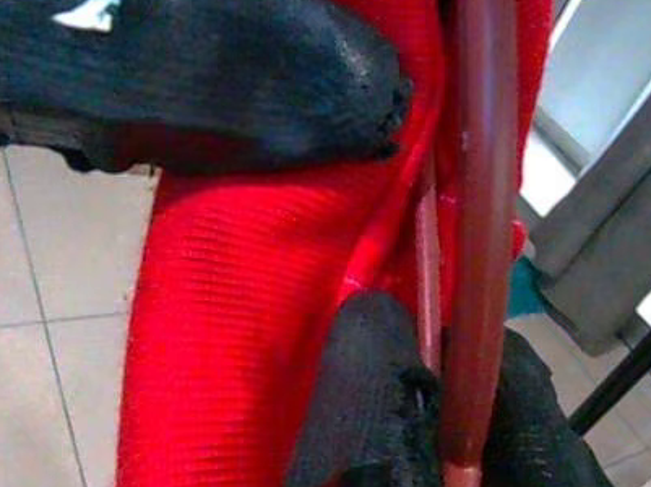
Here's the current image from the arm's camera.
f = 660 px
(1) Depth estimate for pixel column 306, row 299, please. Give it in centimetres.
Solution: About 11.0 cm.
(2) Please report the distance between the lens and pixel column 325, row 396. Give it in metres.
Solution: 0.068 m or so.
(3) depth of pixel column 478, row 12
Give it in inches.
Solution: Maybe 2.4 in.
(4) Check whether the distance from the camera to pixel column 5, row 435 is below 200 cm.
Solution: Yes
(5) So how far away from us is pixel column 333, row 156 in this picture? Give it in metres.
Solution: 0.107 m, roughly.
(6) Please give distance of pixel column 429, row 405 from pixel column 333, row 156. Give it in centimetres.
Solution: Somewhere around 5.3 cm.
